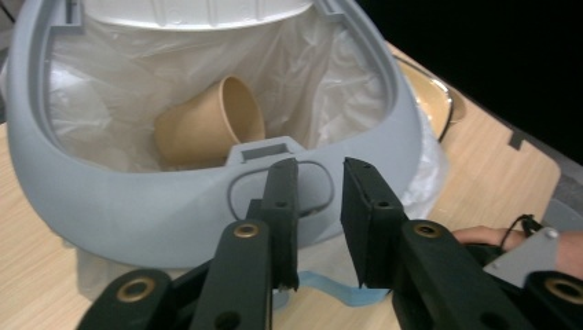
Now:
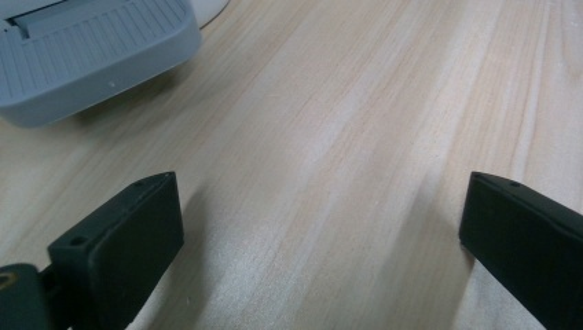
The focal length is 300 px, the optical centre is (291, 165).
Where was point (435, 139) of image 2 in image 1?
out of view
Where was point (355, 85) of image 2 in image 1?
[335, 315]
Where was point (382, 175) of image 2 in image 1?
out of view
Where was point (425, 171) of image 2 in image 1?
out of view
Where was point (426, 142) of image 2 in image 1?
out of view
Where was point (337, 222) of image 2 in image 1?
out of view
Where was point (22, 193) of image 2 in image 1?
out of view
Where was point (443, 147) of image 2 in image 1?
out of view
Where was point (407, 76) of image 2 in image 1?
[356, 315]
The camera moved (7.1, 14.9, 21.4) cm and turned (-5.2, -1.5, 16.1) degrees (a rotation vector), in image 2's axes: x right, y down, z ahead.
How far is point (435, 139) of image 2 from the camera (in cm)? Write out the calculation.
Match in image 1: out of view, so can't triangulate
Depth by eye ≈ 11.6 cm
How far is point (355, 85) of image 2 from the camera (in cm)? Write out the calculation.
Match in image 1: (335, 315)
Lens distortion: small
With the camera's turn undone = (335, 315) rotated by (5.2, 1.5, -16.1) degrees = (376, 265)
Shift in y = 265 − 85 = 180 px
Pixels from centre = 265 − 165 = 100 px
Depth = (focal length × move down − pixels from centre × move ahead) / shift = (300 × 14.9 − 100 × 21.4) / 180 = (4470 − 2140) / 180 = 2330 / 180 = 12.9 cm
